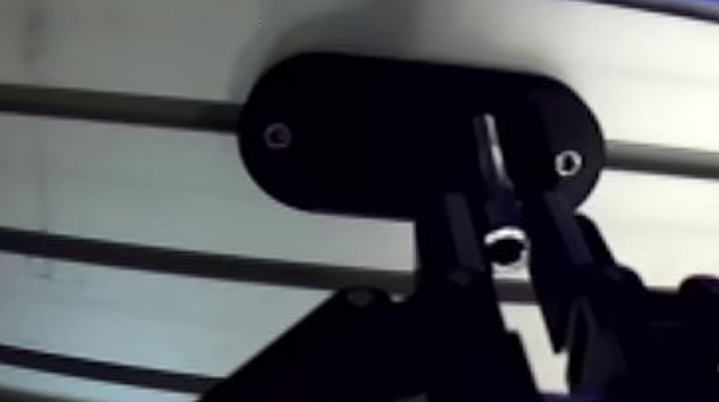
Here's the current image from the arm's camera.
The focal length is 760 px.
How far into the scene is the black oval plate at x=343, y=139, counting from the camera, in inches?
about 8.2 inches
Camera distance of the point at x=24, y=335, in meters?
about 0.251 meters
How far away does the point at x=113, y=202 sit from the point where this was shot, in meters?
about 0.229 meters
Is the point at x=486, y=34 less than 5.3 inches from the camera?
no
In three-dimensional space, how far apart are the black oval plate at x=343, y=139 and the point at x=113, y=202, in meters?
about 0.077 meters
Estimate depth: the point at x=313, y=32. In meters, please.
about 0.206 meters
